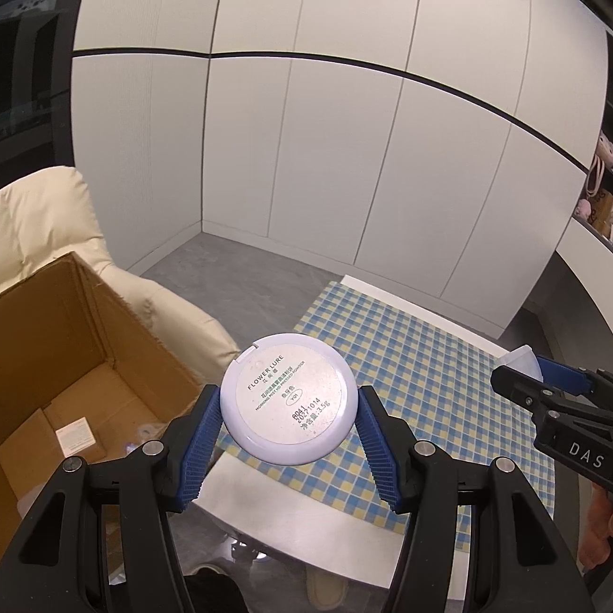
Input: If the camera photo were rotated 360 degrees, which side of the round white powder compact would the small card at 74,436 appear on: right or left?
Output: Left.
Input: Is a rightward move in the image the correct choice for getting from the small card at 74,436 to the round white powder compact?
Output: Yes.
